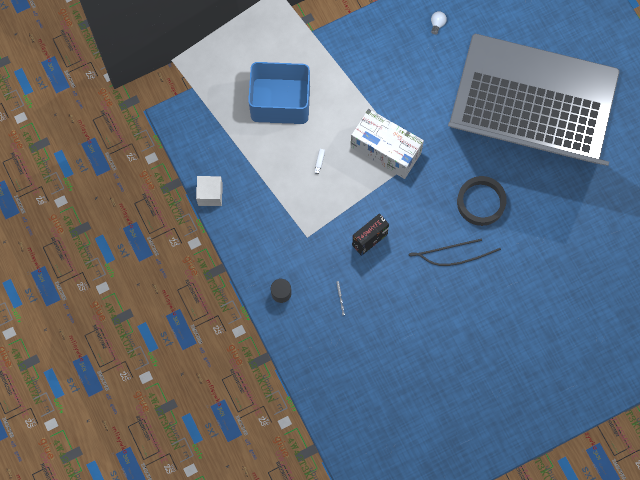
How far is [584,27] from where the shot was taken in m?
2.95

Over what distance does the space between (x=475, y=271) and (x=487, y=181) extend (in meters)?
0.18

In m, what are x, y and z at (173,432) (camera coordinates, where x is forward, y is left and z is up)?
(3.377, 0.348, -0.457)

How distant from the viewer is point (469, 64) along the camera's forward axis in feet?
9.56

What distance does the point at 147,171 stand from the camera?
139.98 inches

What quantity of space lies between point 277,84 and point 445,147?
0.37 meters

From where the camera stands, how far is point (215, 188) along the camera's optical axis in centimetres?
280.8

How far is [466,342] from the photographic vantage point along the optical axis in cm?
276.9

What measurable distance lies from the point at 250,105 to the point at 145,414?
3.062 ft

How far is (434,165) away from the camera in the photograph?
112.93 inches

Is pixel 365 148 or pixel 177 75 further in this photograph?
pixel 177 75

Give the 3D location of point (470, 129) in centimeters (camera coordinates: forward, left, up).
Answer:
(269.0, -28.5, 20.9)

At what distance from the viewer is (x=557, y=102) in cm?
289.1

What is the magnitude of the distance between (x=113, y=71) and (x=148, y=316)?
61.4cm

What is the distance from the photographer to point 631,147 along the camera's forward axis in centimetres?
287.7

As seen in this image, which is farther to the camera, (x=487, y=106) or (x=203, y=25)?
(x=203, y=25)

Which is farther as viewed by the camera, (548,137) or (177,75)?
(177,75)
